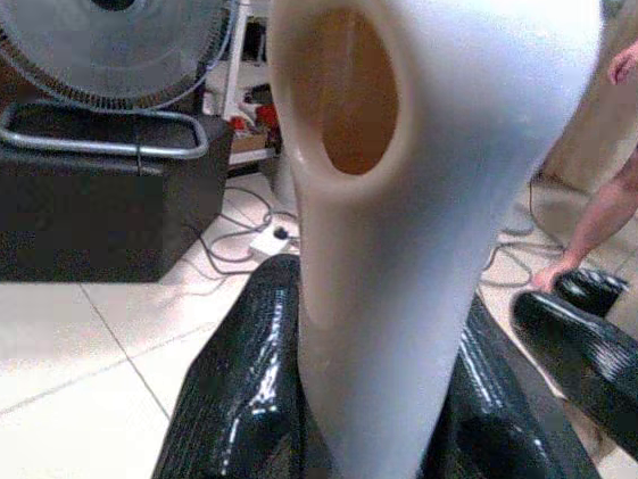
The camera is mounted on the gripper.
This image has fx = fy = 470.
the surface at [189, 278] distance from lens (cm)	105.9
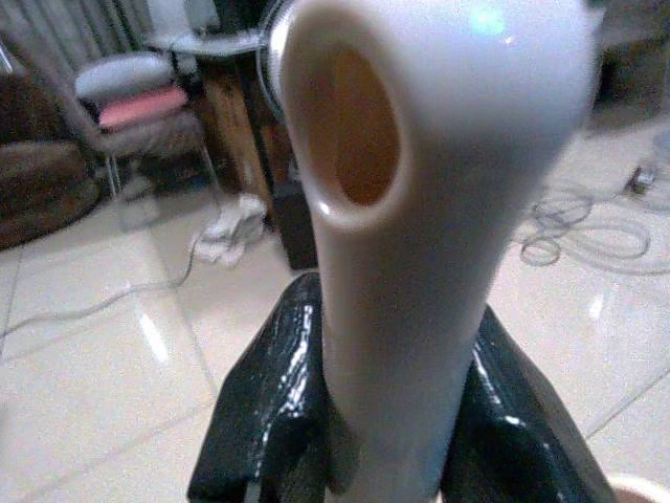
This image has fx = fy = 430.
the surface at [196, 337] distance from lens (cm)	114.0
